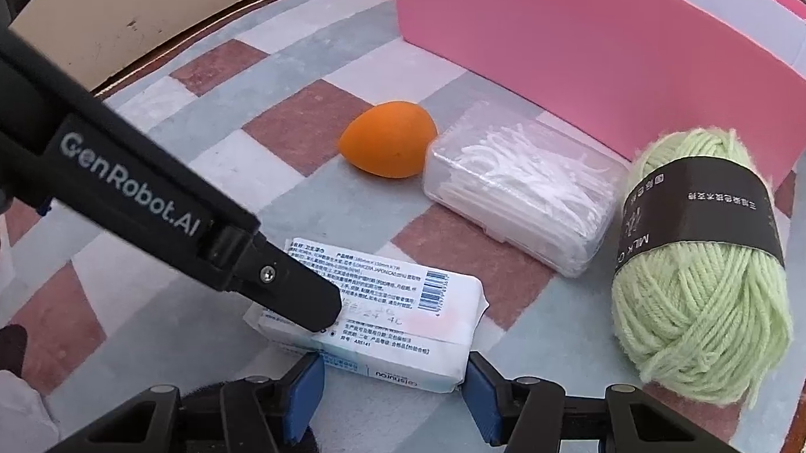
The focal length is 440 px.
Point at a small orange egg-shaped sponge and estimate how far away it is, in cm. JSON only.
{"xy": [386, 140], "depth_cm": 19.7}
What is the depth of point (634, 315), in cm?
14.3
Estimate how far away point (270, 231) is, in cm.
20.2
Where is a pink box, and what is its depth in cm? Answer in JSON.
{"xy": [596, 12], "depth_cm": 17.9}
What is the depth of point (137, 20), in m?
0.30
